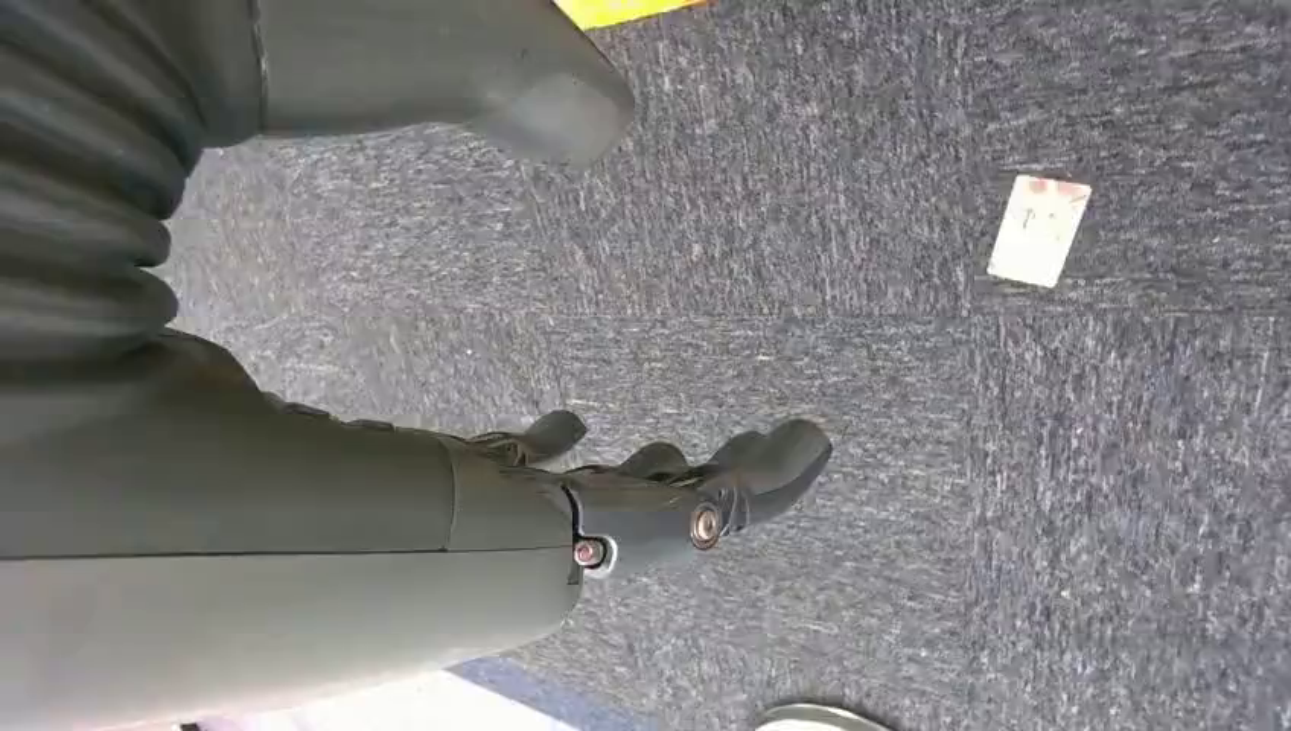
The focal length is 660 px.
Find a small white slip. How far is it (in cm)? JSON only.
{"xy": [1039, 232], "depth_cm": 56.6}
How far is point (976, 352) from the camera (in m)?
0.63
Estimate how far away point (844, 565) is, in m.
0.81
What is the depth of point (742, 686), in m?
1.01
